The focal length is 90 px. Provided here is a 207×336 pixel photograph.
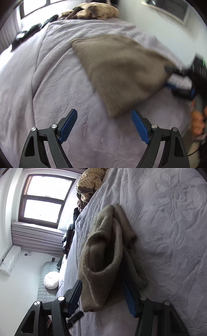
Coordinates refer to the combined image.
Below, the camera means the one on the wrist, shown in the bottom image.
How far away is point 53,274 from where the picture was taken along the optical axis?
1.392 metres

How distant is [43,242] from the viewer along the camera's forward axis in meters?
1.819

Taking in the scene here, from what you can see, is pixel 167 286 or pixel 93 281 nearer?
pixel 167 286

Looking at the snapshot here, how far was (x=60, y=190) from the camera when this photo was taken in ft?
4.629

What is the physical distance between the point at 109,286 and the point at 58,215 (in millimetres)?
2134

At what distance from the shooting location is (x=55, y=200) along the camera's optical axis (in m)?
1.508

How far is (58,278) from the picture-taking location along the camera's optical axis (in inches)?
52.41

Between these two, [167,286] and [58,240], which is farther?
[58,240]

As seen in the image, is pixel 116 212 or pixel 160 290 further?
pixel 116 212

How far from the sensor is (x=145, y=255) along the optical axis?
0.111 meters

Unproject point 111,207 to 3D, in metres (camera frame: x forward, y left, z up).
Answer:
(0.204, -0.022, 0.116)

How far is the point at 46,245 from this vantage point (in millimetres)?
1908

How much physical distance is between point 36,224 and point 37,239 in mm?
402

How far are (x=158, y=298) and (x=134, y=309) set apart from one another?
0.035 meters

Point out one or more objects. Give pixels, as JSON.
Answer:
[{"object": "brown garment", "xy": [104, 253]}, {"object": "window", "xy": [43, 200]}]

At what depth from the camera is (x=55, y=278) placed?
4.308 ft

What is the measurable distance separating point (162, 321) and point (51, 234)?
220.5cm

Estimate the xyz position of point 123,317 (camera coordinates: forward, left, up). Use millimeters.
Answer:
(101, -31, -98)
